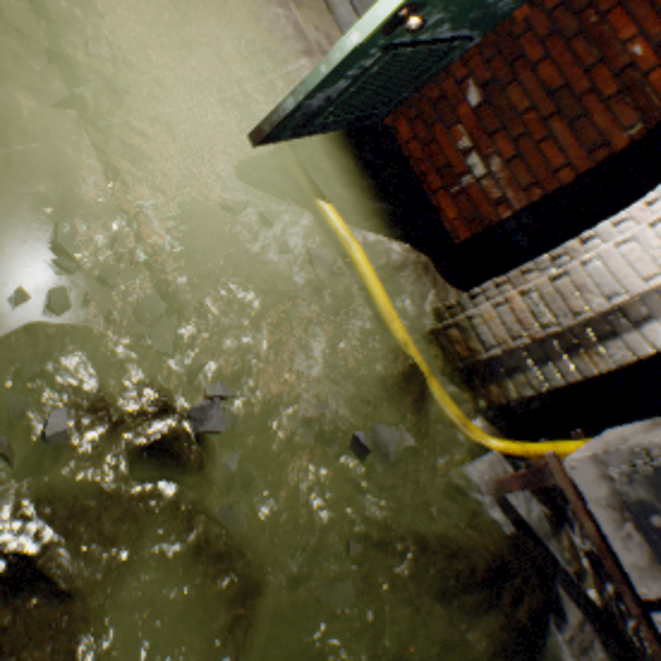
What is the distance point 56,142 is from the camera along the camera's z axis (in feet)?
12.2

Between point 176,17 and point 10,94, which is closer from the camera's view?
point 10,94

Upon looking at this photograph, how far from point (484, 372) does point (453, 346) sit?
0.62 feet

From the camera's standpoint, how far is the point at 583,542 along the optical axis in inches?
169

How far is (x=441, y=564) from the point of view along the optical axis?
148 inches

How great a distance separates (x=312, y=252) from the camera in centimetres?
416

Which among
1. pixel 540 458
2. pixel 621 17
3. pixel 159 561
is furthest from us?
pixel 540 458

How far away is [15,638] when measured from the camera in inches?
95.2

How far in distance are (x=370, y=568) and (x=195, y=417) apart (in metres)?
1.04

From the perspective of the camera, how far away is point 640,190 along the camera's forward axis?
3.76m

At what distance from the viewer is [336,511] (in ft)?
12.0

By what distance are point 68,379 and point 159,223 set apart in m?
1.10

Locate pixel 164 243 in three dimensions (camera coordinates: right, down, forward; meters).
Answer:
(-0.85, -0.45, 3.79)

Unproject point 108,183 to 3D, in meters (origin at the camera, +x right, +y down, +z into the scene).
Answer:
(-1.17, -0.78, 3.85)

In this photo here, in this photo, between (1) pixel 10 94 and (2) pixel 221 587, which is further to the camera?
(1) pixel 10 94

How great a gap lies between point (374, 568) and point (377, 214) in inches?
70.4

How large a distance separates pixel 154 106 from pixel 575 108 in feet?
6.90

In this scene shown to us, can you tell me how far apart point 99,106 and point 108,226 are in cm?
66

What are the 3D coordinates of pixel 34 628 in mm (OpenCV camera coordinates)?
(-963, 948, 2496)

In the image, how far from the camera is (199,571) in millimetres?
3104

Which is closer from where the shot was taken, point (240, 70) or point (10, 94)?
point (10, 94)

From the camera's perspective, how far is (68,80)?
3874 mm

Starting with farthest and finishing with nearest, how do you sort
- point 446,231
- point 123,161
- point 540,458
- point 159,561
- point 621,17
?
point 446,231
point 540,458
point 123,161
point 621,17
point 159,561
